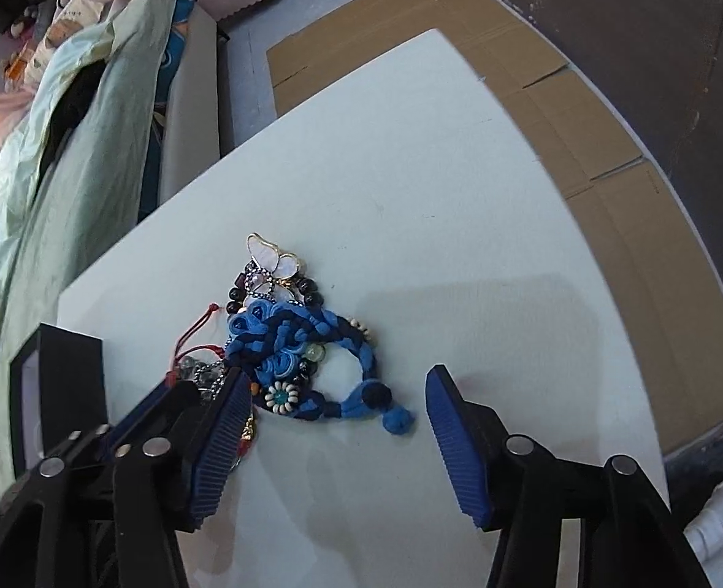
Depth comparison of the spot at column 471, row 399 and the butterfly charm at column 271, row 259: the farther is the butterfly charm at column 271, row 259.
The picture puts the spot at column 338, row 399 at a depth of 15.6 cm.
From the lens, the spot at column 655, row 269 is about 45.9 cm away.
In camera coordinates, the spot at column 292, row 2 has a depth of 110.9 cm.
